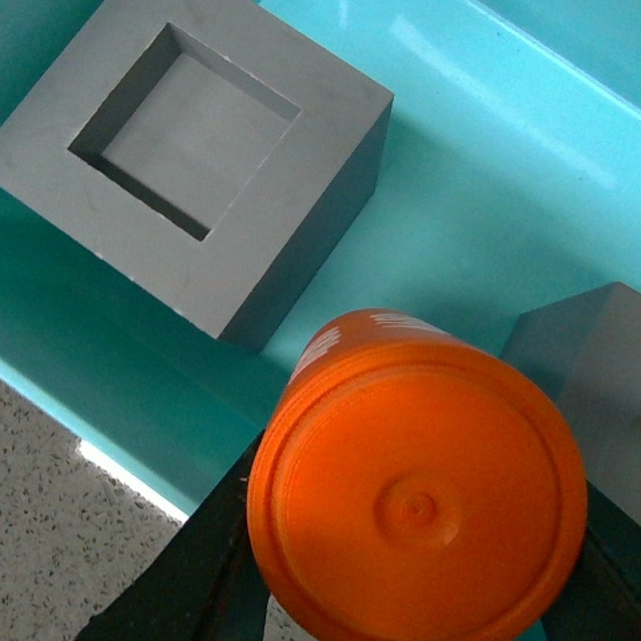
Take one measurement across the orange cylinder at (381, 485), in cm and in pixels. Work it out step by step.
Real span ≈ 4.4 cm
Endpoints: (266, 431), (568, 573)
Span in pixels = sqrt((568 - 266)^2 + (573 - 431)^2) = 334 px
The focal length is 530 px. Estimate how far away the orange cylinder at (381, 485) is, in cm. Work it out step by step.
Depth = focal length * real span / span in pixels = 530 * 4.4 / 334 = 7.0 cm
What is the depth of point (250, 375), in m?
0.228
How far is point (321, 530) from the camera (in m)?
0.070
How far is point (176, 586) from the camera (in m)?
0.062
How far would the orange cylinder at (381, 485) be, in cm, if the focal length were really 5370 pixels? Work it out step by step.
Depth = focal length * real span / span in pixels = 5370 * 4.4 / 334 = 70.7 cm
